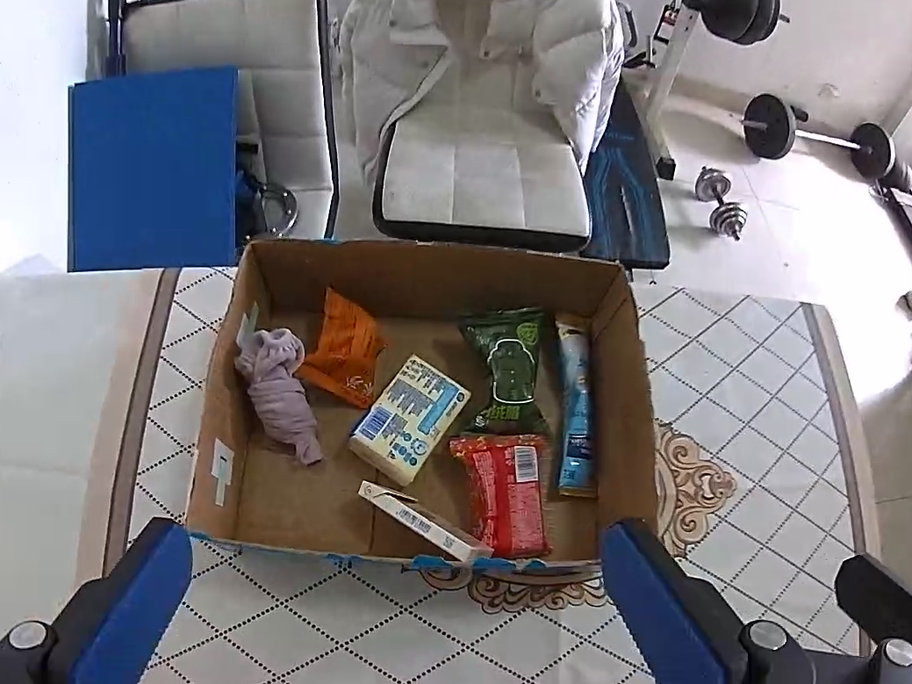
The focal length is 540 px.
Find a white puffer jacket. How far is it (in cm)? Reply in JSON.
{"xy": [416, 14], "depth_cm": 92.1}
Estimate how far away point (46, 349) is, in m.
0.530
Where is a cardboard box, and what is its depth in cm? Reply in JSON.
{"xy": [250, 493], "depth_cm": 46.0}
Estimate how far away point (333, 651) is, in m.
0.408
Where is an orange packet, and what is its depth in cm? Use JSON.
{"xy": [338, 367], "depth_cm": 46.6}
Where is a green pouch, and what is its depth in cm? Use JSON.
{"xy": [504, 335], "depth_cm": 47.4}
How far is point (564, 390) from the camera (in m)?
0.485
